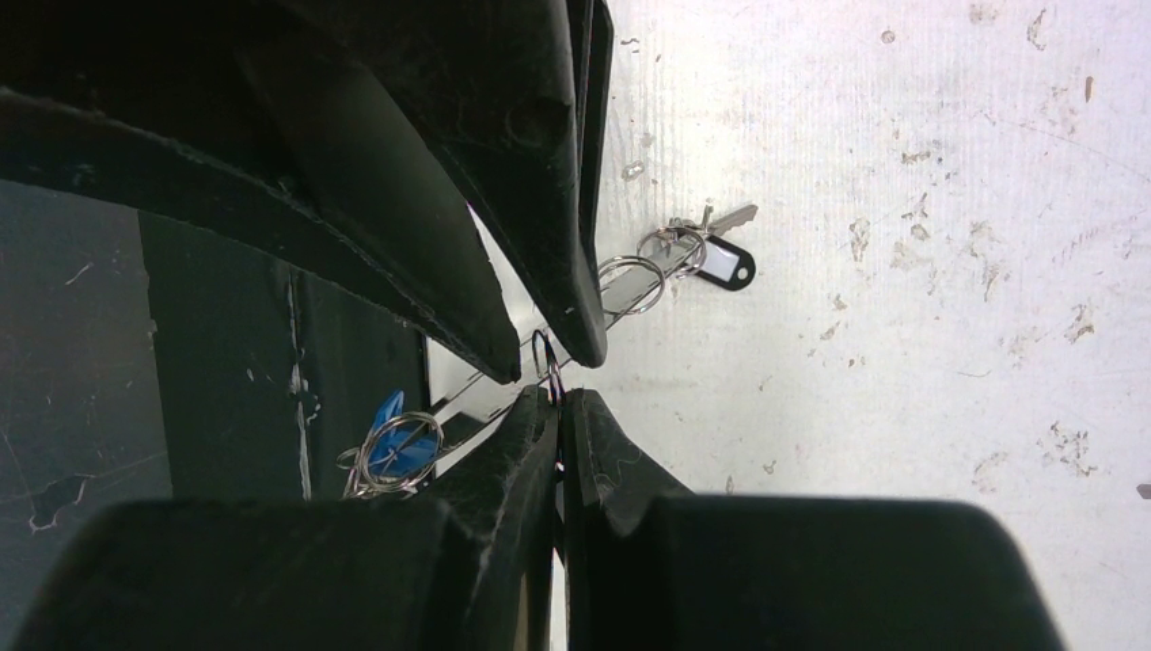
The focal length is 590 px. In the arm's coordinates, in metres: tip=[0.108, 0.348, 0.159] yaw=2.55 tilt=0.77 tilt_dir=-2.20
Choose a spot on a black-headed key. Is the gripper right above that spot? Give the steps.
Black-headed key: pixel (725, 265)
Where the gripper would land: (555, 327)
Offset right in the picture ≈ 0.088 m
Offset up in the picture ≈ 0.032 m
Picture right, in the arm's axes = (cos(yaw), sin(yaw)) = (cos(2.55), sin(2.55)) = (-0.830, 0.558)
Picture up, in the arm's axes = (-sin(yaw), cos(yaw)) = (-0.558, -0.830)
Move = offset right · picture right + offset up · picture up = 0.088 · (-0.830, 0.558) + 0.032 · (-0.558, -0.830) = (-0.091, 0.023) m
New position = tip + move = (0.108, 0.348) + (-0.091, 0.023) = (0.017, 0.371) m
Length of the move = √((-0.091)² + 0.023²) = 0.094 m
Lined up (within 0.02 m)? 0.094 ≥ 0.02, so no
